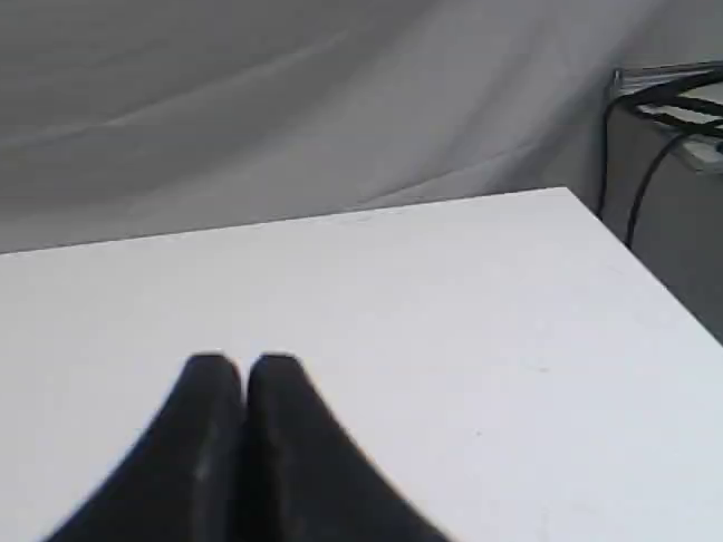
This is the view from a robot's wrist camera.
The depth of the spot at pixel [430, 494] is 45.0 centimeters.
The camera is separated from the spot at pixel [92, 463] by 47.2 centimeters.
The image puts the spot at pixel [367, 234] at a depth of 67.1 centimeters.
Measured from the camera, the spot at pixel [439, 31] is 96.5 centimeters away.
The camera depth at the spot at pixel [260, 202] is 100.3 centimeters.
